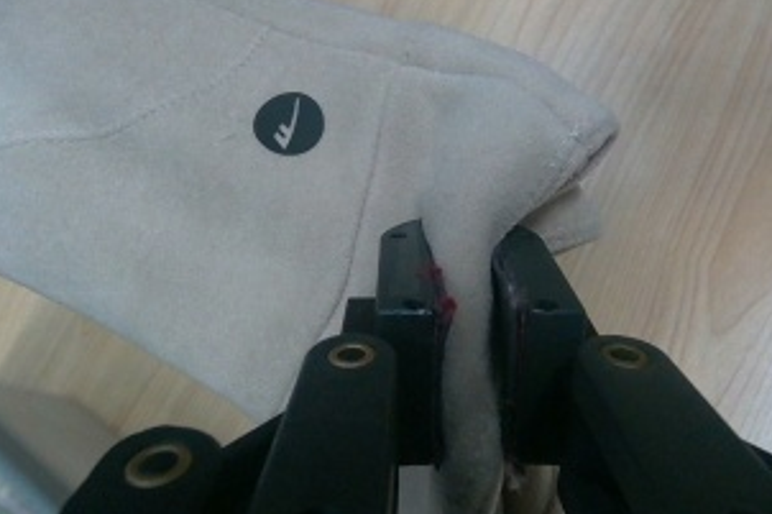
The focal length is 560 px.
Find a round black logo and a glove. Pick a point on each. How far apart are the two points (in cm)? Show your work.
Round black logo: pixel (290, 121), depth ≈ 13.8 cm
Glove: pixel (175, 129), depth ≈ 14.8 cm
Gap across the image ≈ 3.3 cm
Depth gap = 14.8 - 13.8 = 1.0 cm
Distance = sqrt(gap across the image^2 + depth gap^2) = sqrt(3.3^2 + 1.0^2) = 3.4 cm
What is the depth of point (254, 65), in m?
0.15
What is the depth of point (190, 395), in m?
0.27
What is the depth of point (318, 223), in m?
0.13
